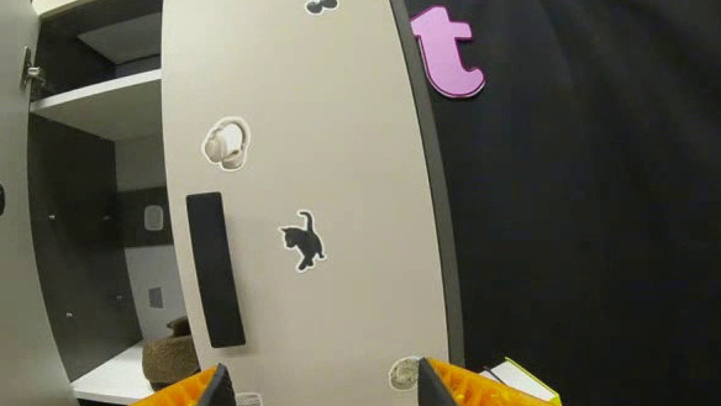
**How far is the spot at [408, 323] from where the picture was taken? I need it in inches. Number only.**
15.4

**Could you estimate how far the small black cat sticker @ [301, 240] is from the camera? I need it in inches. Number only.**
15.1

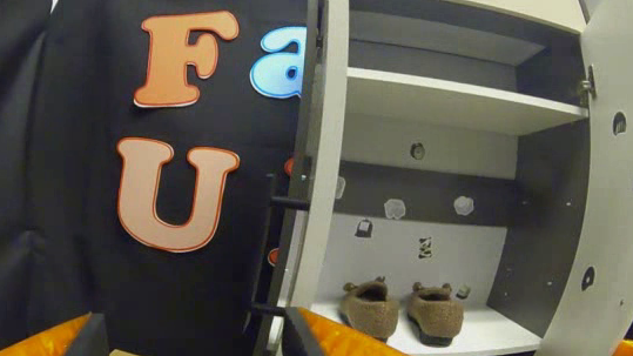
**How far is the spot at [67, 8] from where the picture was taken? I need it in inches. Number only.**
34.1

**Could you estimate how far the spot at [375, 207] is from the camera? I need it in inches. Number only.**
32.1

